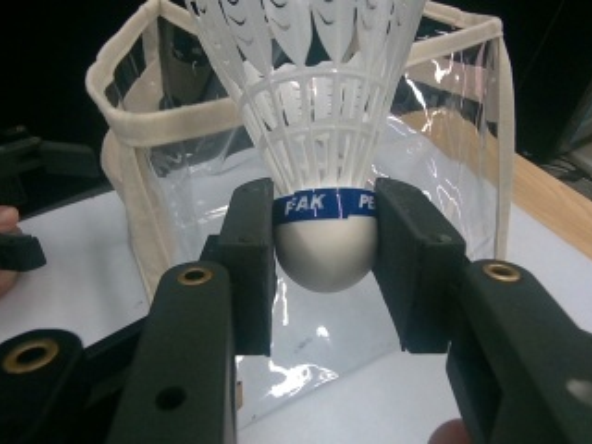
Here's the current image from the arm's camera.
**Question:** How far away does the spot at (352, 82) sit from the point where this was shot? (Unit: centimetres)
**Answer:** Approximately 10.5 cm.

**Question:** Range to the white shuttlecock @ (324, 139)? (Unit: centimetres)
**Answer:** Approximately 10.4 cm.

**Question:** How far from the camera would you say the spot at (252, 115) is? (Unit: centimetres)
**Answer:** Approximately 10.7 cm.

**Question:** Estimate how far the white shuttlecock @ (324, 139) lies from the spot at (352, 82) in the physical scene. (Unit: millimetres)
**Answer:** Approximately 17 mm.

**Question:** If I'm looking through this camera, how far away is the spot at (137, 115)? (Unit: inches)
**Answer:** Approximately 5.0 in.

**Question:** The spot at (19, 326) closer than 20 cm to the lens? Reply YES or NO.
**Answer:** NO.

